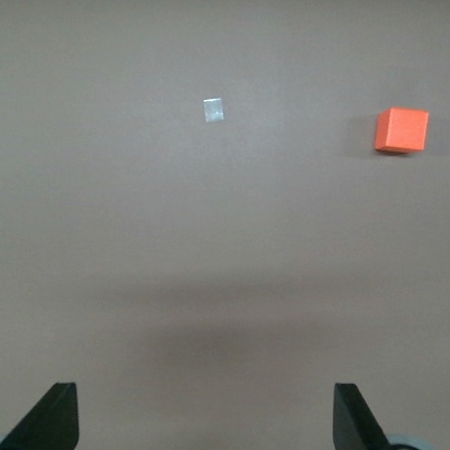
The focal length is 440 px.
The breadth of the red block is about 61mm.
